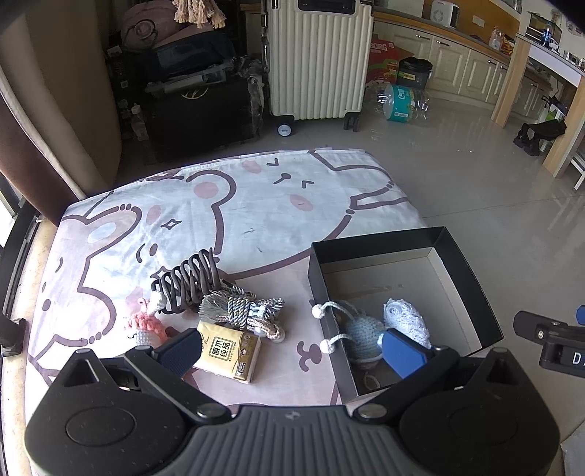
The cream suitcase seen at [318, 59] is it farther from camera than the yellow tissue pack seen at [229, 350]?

yep

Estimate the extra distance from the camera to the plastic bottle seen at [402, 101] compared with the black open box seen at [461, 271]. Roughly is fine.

602 mm

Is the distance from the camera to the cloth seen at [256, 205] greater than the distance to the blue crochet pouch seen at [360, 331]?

yep

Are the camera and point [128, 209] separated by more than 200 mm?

yep

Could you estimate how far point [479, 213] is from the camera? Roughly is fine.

711 mm

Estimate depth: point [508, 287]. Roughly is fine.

559 mm

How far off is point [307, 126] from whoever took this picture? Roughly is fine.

949 mm

